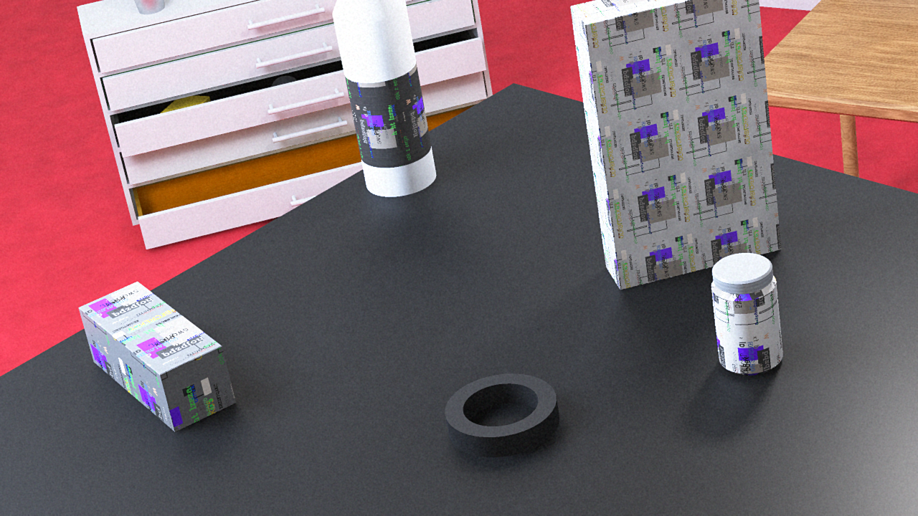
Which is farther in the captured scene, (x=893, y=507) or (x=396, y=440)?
(x=396, y=440)

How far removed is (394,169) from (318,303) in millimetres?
255

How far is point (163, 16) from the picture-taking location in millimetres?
4252

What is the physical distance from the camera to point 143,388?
2198 millimetres

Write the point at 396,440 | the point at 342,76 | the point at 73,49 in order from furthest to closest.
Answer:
the point at 73,49 → the point at 342,76 → the point at 396,440

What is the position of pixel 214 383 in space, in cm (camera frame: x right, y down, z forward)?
(-25.6, 13.1, 217.3)

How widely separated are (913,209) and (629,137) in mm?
365

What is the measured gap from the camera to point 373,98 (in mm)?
2493

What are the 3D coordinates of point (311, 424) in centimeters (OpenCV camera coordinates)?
(-15.1, 17.1, 213.9)

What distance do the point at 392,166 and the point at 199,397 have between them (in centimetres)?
48.7

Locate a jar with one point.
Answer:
(746, 314)

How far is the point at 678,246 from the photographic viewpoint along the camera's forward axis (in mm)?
2270

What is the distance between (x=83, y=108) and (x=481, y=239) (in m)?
2.786

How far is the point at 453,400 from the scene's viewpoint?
6.870ft

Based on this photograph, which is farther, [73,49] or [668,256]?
[73,49]

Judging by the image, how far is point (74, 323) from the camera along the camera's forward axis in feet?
13.478

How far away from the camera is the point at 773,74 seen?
139.29 inches

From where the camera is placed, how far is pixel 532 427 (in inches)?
79.94
